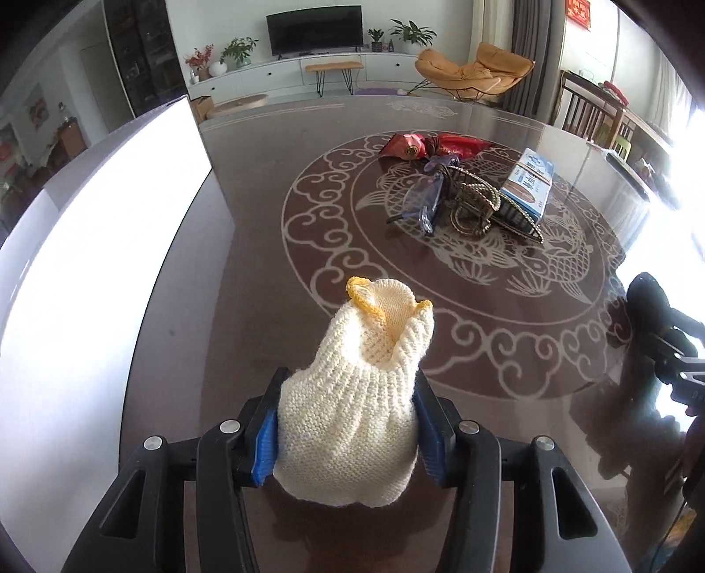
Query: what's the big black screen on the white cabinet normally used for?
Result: it's normally used for watching shows and films.
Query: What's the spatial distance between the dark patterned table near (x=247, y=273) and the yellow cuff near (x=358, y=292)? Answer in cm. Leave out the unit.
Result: 9.0
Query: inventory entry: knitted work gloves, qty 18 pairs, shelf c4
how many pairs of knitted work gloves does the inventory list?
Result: 18 pairs
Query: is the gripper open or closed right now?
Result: it's partly open, with its jaws on either side of a cream knitted item.
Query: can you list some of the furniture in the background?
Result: white cabinet, tan lounge chair, small wooden stool or table, wooden chair
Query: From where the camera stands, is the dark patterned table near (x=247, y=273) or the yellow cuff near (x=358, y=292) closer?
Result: yellow cuff
